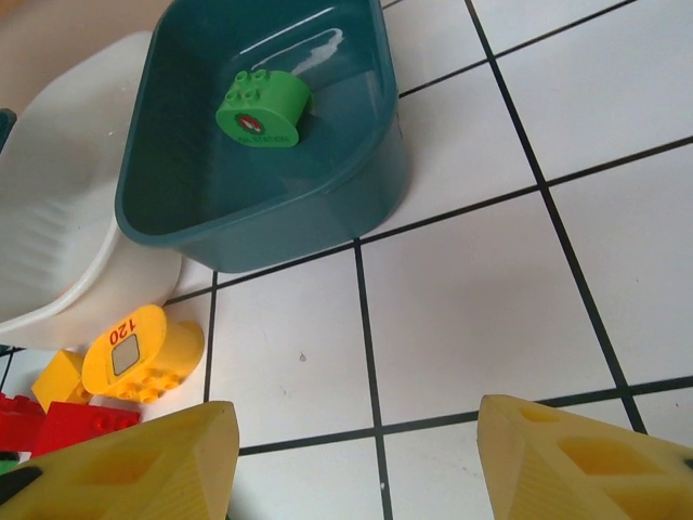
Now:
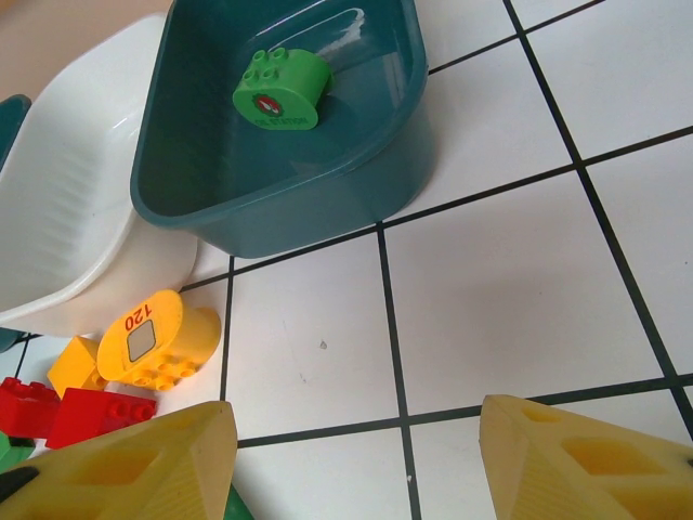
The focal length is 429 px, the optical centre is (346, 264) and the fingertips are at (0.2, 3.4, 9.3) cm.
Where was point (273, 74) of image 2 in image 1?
[254, 94]
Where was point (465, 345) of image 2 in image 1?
[436, 356]
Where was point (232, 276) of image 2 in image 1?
[215, 291]
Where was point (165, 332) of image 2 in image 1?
[149, 345]
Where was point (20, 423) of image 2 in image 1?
[4, 436]
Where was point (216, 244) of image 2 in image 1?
[199, 260]
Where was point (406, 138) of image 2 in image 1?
[381, 158]
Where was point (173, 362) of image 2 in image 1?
[157, 375]
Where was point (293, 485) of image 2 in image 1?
[273, 494]
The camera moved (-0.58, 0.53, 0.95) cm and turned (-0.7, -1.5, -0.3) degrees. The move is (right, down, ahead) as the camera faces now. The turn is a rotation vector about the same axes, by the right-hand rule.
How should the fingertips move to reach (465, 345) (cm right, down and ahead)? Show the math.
Same point in image 1: (436, 356)
Lens distortion: small
Without the rotation = (436, 356) rotated by (0.7, 1.5, 0.3) degrees = (447, 352)
Disparity in x = 447 - 465 = -18 px
Pixels from centre = 447 - 346 = 101 px
Depth = (focal length * move right - pixels from centre * move ahead) / disparity = (429 * (-0.58) - 101 * 0.95) / (-18) = (-248.82 - 95.95) / (-18) = -344.77 / (-18) = 19.2 cm
Right of the camera = (x - centre x) * depth / focal length = (465 - 346) * 19.2 / 429 = 5.3 cm
Down from the camera = (y - centre y) * depth / focal length = (345 - 264) * 19.2 / 429 = 3.6 cm
Offset = (right, down, depth) - fingertips = (5.3, 3.6, 19.2) - (0.2, 3.4, 9.3) = (5.1, 0.2, 9.9) cm
Between the fingers? no
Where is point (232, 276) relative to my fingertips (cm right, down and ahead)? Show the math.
Same point in image 1: (215, 291)
Lens distortion: small
Without the rotation = (215, 291) rotated by (0.7, 1.5, 0.3) degrees = (227, 285)
Disparity in y = 285 - 276 = 9 px, too small to triangulate
Depth ~ 26.5 cm
Right of the camera = (x - centre x) * depth / focal length = (232 - 346) * 26.5 / 429 = -7.0 cm
Down from the camera = (y - centre y) * depth / focal length = (276 - 264) * 26.5 / 429 = 0.7 cm
Offset = (right, down, depth) - fingertips = (-7.0, 0.7, 26.5) - (0.2, 3.4, 9.3) = (-7.2, -2.7, 17.2) cm
Between the fingers? no
